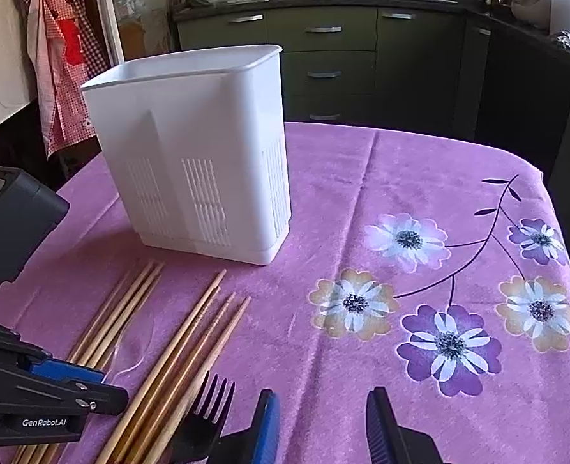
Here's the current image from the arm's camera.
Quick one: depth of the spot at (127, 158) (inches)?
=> Somewhere near 10.9 in.
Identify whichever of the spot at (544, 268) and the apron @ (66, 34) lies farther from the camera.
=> The apron @ (66, 34) sits farther back.
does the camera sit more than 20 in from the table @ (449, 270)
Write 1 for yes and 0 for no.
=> 0
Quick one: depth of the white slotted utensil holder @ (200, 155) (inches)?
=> 10.0 in or so.
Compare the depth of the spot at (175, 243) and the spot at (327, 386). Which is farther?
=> the spot at (175, 243)
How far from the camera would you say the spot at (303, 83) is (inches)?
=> It's roughly 68.9 in from the lens.
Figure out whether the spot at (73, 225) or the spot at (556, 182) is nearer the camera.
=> Closer: the spot at (73, 225)
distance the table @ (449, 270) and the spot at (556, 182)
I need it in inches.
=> The distance is about 36.0 in.
